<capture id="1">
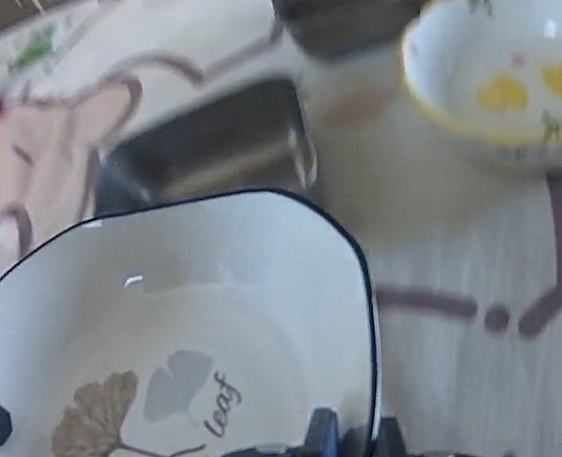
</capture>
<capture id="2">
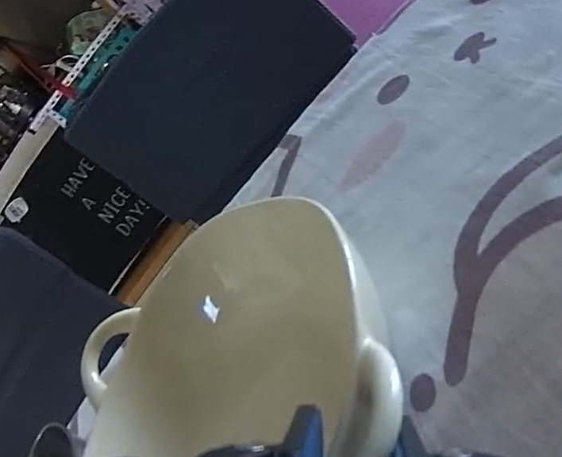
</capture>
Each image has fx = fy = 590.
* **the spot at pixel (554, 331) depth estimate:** 0.18 meters
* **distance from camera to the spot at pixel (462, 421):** 0.19 meters
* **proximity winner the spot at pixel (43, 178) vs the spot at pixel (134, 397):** The spot at pixel (134, 397)
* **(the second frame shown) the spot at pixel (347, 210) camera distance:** 0.31 meters
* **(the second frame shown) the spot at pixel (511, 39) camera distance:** 0.29 meters
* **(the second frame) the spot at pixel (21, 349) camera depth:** 0.81 meters
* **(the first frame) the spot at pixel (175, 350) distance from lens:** 0.20 meters
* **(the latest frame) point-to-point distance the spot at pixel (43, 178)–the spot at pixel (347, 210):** 1.75 meters
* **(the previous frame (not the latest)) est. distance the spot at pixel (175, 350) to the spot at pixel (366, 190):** 0.17 meters
